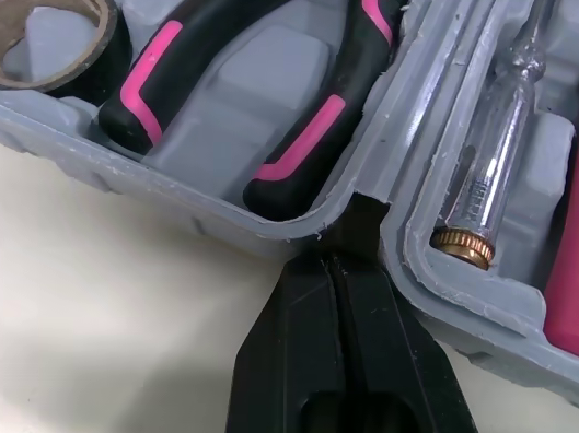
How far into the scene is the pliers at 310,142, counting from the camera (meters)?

0.094m

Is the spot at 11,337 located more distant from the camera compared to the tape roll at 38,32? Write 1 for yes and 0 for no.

0

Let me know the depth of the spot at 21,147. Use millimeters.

104mm

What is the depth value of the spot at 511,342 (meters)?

0.076m

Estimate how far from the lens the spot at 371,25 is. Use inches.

4.4in

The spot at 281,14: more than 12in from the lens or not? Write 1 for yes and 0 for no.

0

